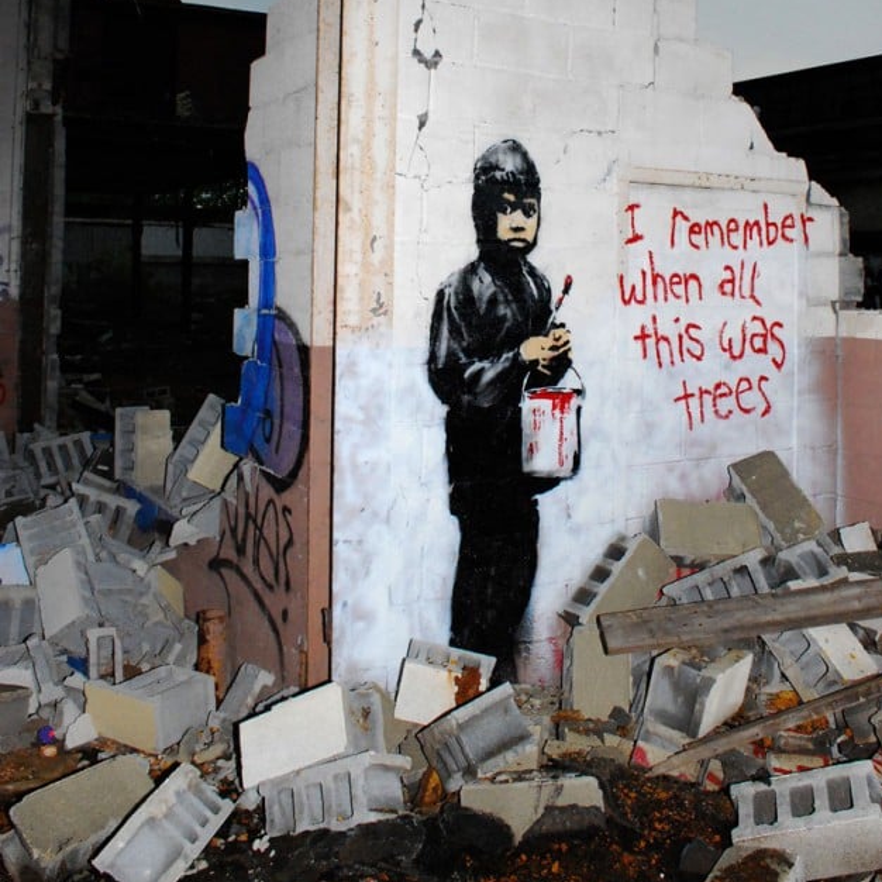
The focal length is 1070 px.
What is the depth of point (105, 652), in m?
6.18
